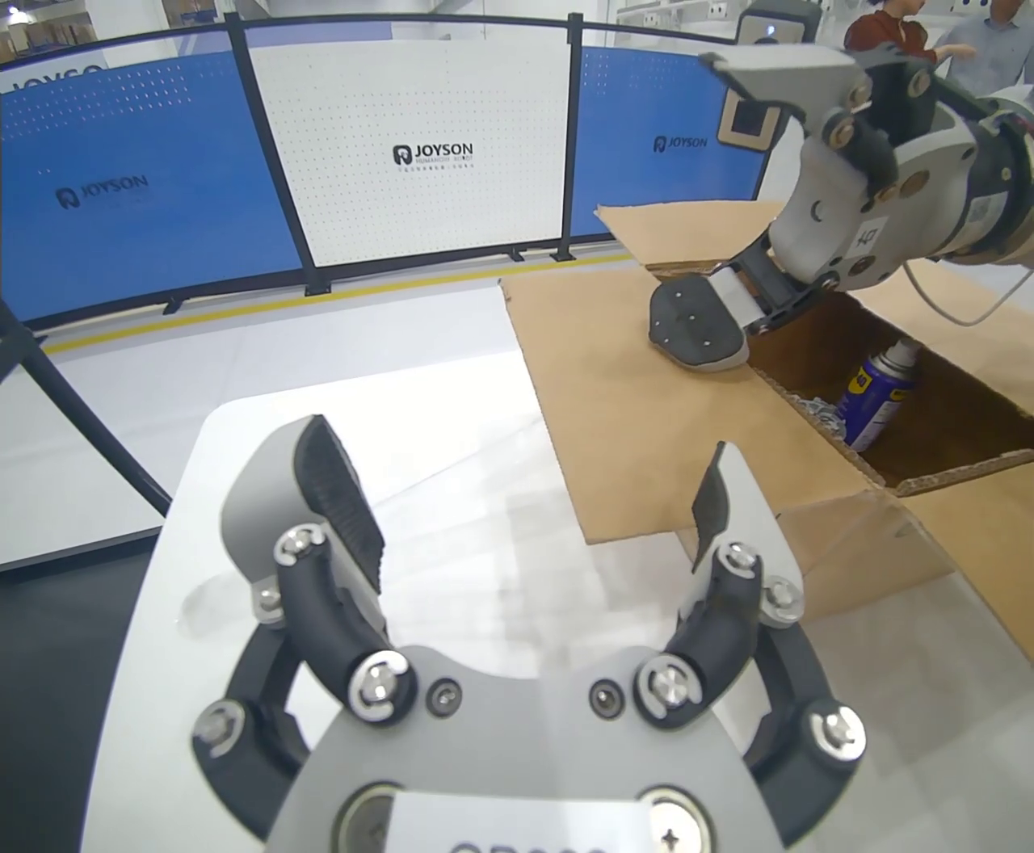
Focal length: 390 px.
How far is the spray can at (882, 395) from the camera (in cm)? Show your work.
Physical span ≈ 4.6 cm
Endpoints: (855, 375), (899, 408)
Span in the image = √((899 - 855)² + (408 - 375)²) = 55 px
Depth = focal length · physical span / span in the image = 390 · 4.6 / 55 = 32.6 cm
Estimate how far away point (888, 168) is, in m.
0.12
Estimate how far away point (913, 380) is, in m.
0.31
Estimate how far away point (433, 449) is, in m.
0.38
